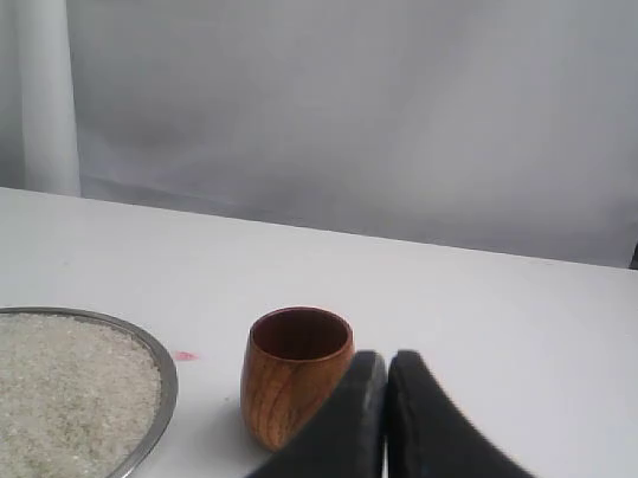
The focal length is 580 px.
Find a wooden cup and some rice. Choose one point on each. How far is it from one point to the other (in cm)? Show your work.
Wooden cup: pixel (301, 349), depth: about 41.1 cm
Rice: pixel (79, 383), depth: about 38.1 cm
Offset across the image: about 14.0 cm
Depth offset = 41.1 - 38.1 = 3.0 cm
Straight-line distance = sqrt(offset across the image^2 + depth offset^2) = sqrt(14.0^2 + 3.0^2) = 14.3 cm
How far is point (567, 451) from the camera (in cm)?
41.8
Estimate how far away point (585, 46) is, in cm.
72.5
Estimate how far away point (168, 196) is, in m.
0.89
